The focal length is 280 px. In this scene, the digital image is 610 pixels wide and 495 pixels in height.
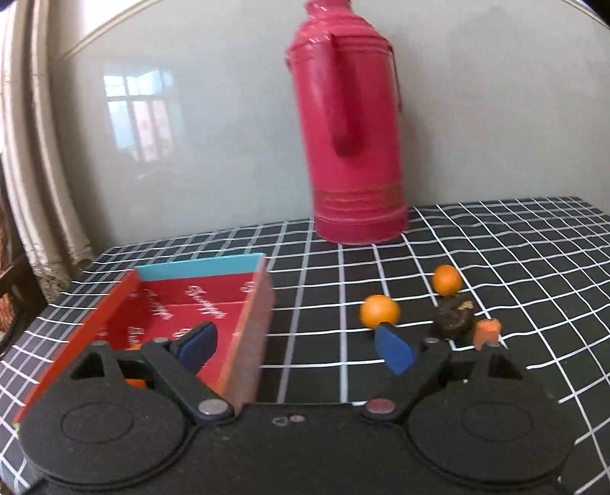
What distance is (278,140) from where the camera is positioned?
1.507ft

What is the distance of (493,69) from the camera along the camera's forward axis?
0.344 metres

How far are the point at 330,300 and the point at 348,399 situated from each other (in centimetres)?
11.9

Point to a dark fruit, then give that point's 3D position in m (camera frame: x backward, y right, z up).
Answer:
[453,318], at (-0.199, 0.122, -0.047)

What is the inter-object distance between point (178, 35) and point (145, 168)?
0.280 meters

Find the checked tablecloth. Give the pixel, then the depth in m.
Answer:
[324, 304], 0.278 m

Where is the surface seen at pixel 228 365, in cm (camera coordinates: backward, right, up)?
(-15.0, -4.0, -6.1)

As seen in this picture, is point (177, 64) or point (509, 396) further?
point (177, 64)

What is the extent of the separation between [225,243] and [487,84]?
0.560m

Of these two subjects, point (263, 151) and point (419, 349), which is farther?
point (263, 151)

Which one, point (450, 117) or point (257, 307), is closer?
point (257, 307)

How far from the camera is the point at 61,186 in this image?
0.456 m

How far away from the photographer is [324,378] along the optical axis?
0.199 meters

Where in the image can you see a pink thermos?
[351,126]

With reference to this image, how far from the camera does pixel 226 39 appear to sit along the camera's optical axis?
0.378 metres

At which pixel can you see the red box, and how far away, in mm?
(214, 300), 300 mm

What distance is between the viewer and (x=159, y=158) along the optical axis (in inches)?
19.23

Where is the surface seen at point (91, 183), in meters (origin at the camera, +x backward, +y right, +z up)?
(-0.521, -0.488, 0.176)

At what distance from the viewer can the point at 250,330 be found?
7.73 inches

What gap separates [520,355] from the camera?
0.165 meters

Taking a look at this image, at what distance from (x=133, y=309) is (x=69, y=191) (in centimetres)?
45.4
